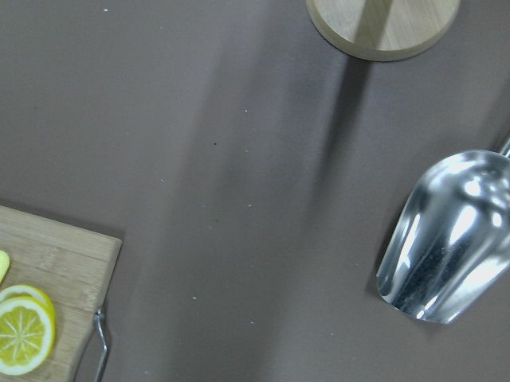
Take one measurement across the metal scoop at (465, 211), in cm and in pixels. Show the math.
True size ≈ 14.5 cm
Edge pixels: (422, 319), (490, 152)
Size in the image = √((490 - 422)² + (319 - 152)²) = 180 px
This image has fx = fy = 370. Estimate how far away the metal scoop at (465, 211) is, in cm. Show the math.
Depth = focal length × true size / size in the image = 370 × 14.5 / 180 = 29.8 cm
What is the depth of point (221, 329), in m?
0.327
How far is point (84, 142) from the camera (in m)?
0.359
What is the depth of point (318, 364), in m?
0.318
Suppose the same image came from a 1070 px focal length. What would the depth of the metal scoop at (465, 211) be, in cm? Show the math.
Depth = focal length × true size / size in the image = 1070 × 14.5 / 180 = 86.2 cm
